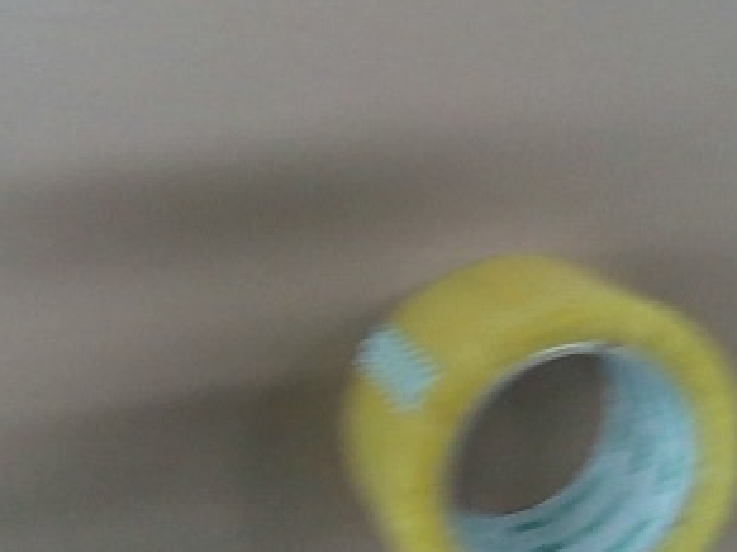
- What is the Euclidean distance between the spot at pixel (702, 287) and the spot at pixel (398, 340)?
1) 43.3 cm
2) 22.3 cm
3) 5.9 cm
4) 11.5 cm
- 4
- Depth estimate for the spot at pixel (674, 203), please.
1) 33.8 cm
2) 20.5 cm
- 1
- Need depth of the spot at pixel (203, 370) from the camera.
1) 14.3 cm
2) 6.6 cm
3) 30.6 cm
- 3
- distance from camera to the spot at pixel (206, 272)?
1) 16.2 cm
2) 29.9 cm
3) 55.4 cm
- 2
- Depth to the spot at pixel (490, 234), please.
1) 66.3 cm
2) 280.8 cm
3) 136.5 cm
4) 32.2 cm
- 4
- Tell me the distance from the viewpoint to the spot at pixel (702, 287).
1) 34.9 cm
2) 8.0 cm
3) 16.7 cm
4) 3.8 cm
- 1
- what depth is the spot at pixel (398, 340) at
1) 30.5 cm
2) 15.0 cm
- 1
